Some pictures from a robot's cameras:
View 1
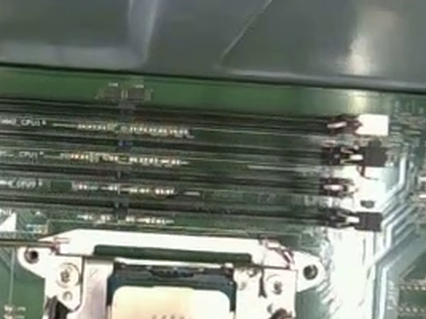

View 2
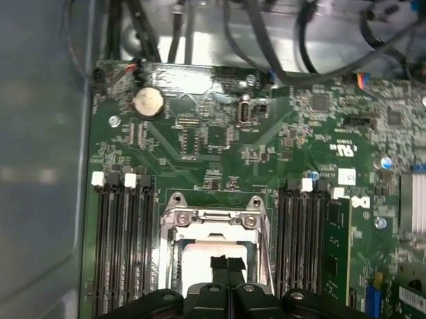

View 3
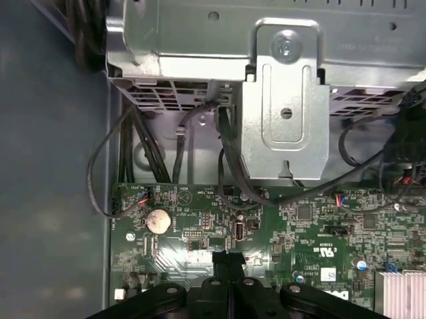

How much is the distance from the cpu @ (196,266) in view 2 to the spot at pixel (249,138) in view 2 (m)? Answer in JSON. {"result_m": 0.096}
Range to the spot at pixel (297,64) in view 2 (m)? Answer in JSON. {"result_m": 0.218}
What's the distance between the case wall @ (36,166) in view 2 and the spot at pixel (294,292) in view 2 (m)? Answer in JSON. {"result_m": 0.133}
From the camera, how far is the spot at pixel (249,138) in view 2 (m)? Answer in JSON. {"result_m": 0.200}
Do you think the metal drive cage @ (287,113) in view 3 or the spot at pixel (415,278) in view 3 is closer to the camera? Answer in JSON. {"result": "metal drive cage @ (287,113) in view 3"}
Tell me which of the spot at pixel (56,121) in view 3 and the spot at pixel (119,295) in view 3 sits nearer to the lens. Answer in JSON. {"result": "spot at pixel (56,121) in view 3"}
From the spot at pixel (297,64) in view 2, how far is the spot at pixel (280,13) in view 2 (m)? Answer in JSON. {"result_m": 0.043}
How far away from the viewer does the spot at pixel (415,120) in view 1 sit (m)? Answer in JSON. {"result_m": 0.228}
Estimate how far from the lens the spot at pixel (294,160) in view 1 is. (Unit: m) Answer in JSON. {"result_m": 0.220}
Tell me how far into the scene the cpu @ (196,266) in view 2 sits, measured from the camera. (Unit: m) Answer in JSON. {"result_m": 0.184}
